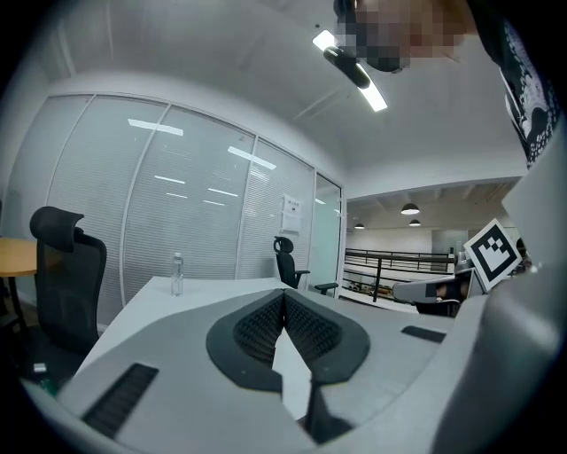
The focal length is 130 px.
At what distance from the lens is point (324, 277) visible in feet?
7.331

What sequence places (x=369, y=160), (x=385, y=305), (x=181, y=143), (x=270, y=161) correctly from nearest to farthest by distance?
(x=181, y=143) < (x=270, y=161) < (x=385, y=305) < (x=369, y=160)

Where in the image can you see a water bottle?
(178, 274)

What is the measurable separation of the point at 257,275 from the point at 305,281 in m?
0.802

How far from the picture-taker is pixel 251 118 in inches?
58.96

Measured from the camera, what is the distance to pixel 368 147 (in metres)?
2.362

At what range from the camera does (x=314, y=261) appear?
205.8 centimetres

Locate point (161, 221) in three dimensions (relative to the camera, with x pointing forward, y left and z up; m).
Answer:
(0.929, 1.044, 0.028)

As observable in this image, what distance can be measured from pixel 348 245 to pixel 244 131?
21.547 feet

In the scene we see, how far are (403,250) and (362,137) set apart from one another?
477.1 centimetres

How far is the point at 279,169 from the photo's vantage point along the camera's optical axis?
1713 mm

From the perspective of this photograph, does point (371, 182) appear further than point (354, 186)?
No

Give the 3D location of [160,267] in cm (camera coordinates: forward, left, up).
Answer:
(89.6, 105.4, -37.4)

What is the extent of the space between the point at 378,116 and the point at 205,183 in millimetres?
3188

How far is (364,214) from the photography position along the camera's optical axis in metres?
5.479

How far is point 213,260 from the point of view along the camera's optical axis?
3.885 ft

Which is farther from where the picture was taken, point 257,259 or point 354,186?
point 354,186

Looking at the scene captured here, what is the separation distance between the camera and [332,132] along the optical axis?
2.499 meters
